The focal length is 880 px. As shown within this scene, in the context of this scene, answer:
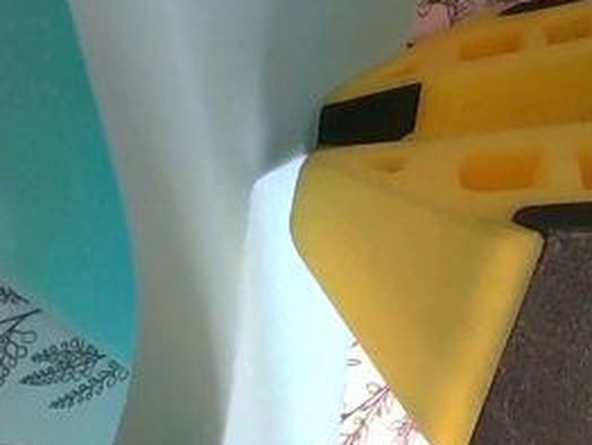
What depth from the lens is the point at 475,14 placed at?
0.537 feet

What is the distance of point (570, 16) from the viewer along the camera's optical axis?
145mm

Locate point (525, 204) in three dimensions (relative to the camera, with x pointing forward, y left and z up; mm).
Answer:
(104, -25, 2)

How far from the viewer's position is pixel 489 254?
0.332ft

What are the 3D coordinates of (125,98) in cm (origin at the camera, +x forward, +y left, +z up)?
(10.7, 2.1, 1.5)

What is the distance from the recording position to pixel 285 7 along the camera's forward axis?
0.406ft

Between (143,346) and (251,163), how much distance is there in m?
0.03

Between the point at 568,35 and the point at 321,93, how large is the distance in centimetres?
4.0

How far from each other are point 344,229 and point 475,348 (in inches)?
0.93

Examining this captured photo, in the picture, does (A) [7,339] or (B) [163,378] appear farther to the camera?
(B) [163,378]

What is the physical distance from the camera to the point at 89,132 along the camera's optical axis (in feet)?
0.35

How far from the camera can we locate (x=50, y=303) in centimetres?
11.6

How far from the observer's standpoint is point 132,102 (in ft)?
0.35

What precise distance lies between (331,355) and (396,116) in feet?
0.17

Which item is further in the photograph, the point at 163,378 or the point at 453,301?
the point at 163,378

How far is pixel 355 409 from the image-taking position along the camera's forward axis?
19.1 cm

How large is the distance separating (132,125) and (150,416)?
52 mm

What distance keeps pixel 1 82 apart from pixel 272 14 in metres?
0.04

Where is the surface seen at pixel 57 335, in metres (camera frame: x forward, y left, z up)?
(0.121, 0.033, -0.016)

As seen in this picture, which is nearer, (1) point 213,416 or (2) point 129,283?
(2) point 129,283

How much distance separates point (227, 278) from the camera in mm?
135
